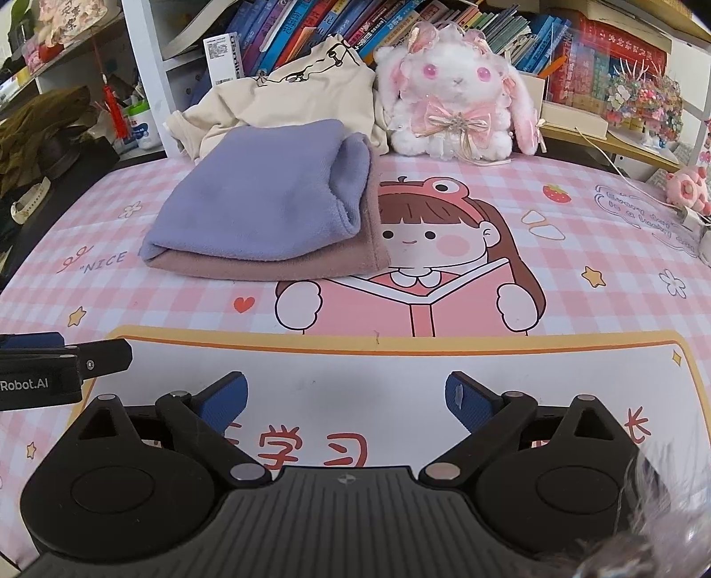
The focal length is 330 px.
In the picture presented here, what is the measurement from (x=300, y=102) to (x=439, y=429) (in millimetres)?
402

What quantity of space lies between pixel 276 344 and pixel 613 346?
24.3cm

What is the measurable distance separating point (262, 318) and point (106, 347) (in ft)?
0.364

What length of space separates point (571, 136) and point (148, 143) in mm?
725

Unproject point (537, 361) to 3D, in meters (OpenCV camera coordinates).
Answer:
(0.125, 0.042, 0.185)

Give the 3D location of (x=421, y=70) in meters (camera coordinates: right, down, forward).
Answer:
(0.086, -0.250, 0.298)

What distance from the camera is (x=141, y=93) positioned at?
1.652 ft

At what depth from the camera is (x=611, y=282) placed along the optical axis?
8.68 inches

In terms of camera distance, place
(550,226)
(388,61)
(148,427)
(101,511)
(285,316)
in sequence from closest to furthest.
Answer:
1. (101,511)
2. (148,427)
3. (285,316)
4. (550,226)
5. (388,61)

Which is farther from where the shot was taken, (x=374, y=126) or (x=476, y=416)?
(x=374, y=126)

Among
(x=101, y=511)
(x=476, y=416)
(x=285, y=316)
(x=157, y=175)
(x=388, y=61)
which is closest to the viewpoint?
(x=101, y=511)

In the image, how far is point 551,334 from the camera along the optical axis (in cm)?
19.6

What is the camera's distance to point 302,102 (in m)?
0.377

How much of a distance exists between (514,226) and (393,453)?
231 mm

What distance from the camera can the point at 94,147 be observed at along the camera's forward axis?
0.462 meters

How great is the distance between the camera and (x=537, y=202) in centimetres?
30.1

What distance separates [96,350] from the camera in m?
0.130

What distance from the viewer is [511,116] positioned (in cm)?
31.9

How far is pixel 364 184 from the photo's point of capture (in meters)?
0.239

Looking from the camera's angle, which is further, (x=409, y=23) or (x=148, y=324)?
(x=409, y=23)

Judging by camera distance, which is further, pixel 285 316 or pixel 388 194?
pixel 388 194

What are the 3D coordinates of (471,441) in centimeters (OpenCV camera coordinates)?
(2.9, 3.3, 6.6)

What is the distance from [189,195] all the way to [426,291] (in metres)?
0.210
